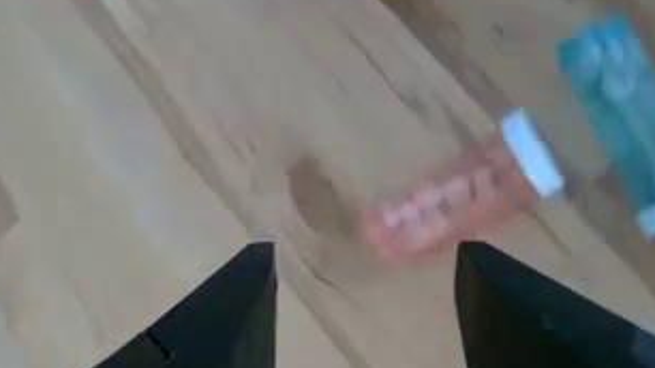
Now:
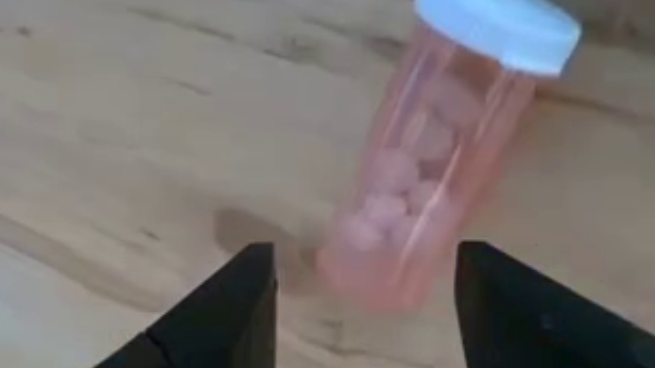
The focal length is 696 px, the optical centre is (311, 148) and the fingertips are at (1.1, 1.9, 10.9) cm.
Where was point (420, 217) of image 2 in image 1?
[424, 228]
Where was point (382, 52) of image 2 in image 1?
[458, 134]
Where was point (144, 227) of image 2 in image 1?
[249, 140]
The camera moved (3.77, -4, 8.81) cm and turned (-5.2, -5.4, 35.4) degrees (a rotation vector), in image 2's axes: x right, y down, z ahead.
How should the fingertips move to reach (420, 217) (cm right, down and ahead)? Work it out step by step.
Same point in image 1: (424, 228)
Lens distortion: small
With the camera's turn undone = (424, 228) rotated by (5.2, 5.4, -35.4) degrees = (495, 68)
Parallax in y = 68 − 217 = -149 px
Pixels from centre = 68 − 148 = -80 px
Depth = (focal length × move down − pixels from centre × move ahead) / parallax = (696 × (-4) − (-80) × 8.81) / (-149) = (-2784 − (-704.8)) / (-149) = -2079.2 / (-149) = 14.0 cm
Right of the camera = (x − centre x) × depth / focal length = (420 − 311) × 14.0 / 696 = 2.2 cm
Down from the camera = (y − centre y) × depth / focal length = (217 − 148) × 14.0 / 696 = 1.4 cm
Offset = (right, down, depth) − fingertips = (2.2, 1.4, 14.0) − (1.1, 1.9, 10.9) = (1.1, -0.5, 3.1) cm
Between the fingers? no
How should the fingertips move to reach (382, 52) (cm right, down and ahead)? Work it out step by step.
Same point in image 1: (458, 134)
Lens distortion: small
With the camera's turn undone = (458, 134) rotated by (5.2, 5.4, -35.4) degrees = (470, -32)
Parallax in x = 470 − 382 = 88 px
Pixels from centre = 470 − 311 = 159 px
Depth = (focal length × move right − pixels from centre × move ahead) / parallax = (696 × 3.77 − 159 × 8.81) / 88 = (2623.92 − 1400.79) / 88 = 1223.13 / 88 = 13.9 cm
Right of the camera = (x − centre x) × depth / focal length = (382 − 311) × 13.9 / 696 = 1.4 cm
Down from the camera = (y − centre y) × depth / focal length = (52 − 148) × 13.9 / 696 = -1.9 cm
Offset = (right, down, depth) − fingertips = (1.4, -1.9, 13.9) − (1.1, 1.9, 10.9) = (0.3, -3.8, 3.0) cm
Between the fingers? no
